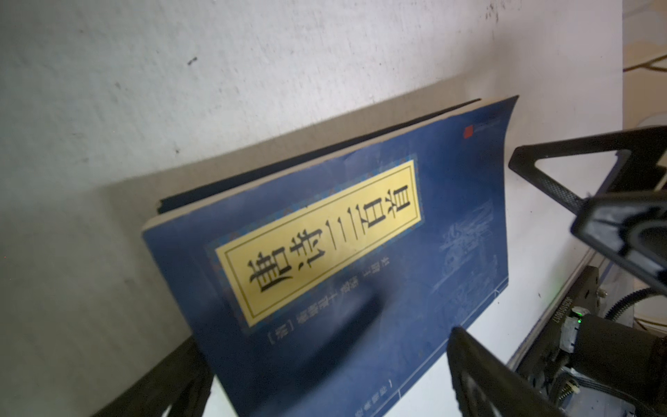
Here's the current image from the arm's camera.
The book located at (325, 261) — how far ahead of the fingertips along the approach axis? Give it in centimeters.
0.8cm ahead.
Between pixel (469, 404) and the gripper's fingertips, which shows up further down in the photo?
In the photo, pixel (469, 404) appears further down.
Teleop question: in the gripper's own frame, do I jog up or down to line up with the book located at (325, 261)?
Shift up.
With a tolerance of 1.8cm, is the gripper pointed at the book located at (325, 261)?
nope
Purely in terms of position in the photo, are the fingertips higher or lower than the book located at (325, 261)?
The fingertips are lower in the photo.
